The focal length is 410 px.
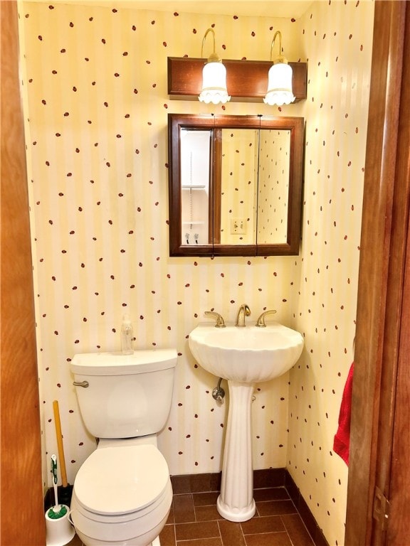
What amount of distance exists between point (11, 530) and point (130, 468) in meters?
1.20

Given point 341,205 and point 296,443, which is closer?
point 341,205

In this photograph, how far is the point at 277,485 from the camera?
2248 millimetres

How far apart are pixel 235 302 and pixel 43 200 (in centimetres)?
107

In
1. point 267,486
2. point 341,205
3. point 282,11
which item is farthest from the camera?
point 267,486

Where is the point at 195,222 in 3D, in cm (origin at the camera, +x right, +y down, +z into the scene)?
(-5, -25, 197)

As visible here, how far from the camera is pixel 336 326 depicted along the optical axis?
1.64m

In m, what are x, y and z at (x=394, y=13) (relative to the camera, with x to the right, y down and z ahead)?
(0.30, -0.41, 0.64)

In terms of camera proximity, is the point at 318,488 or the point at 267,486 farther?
the point at 267,486

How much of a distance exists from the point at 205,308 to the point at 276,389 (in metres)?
0.60

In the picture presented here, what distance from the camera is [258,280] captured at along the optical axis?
6.97 ft

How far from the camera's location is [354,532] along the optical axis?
0.80m

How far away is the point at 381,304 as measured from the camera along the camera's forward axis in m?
0.71

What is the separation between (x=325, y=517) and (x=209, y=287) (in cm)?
115

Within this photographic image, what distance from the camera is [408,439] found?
2.33 feet

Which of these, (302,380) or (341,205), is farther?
(302,380)

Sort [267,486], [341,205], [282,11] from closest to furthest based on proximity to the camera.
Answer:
[341,205] < [282,11] < [267,486]

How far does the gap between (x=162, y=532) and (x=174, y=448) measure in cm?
39

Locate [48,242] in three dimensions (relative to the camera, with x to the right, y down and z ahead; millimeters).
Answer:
(-749, -148, 1953)

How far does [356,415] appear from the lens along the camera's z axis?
30.9 inches

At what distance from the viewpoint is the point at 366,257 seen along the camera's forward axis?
74 cm

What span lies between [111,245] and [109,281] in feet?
0.59

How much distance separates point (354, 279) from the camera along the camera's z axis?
1485 mm
